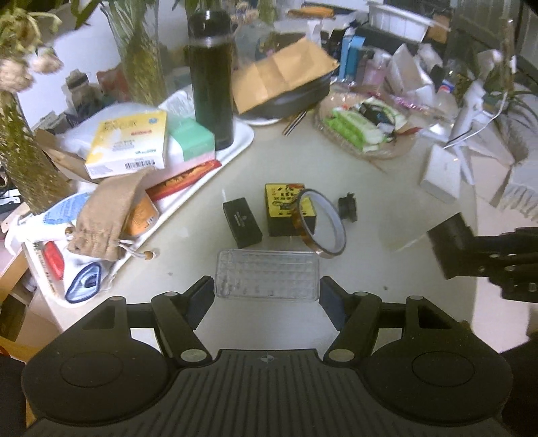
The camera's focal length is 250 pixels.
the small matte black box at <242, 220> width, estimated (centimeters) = 3.3
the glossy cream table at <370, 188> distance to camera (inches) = 14.9
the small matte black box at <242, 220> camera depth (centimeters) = 31.3
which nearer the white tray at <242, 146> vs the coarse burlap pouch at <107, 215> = coarse burlap pouch
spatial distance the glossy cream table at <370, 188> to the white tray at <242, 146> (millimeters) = 221
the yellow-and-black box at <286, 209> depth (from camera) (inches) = 11.1
